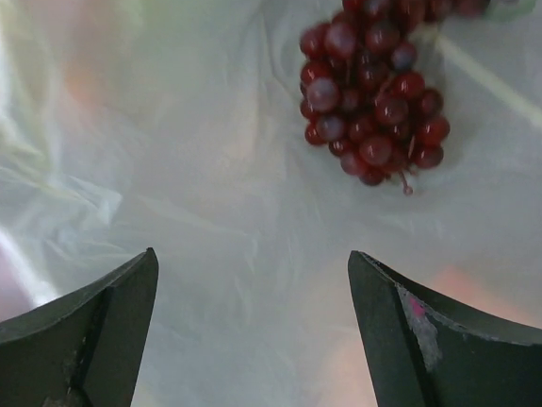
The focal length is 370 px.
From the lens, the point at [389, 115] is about 24.5 centimetres away.
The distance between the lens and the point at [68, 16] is 37.5 centimetres.
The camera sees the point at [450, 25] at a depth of 25.8 centimetres.
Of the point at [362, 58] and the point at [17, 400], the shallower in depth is the point at [17, 400].
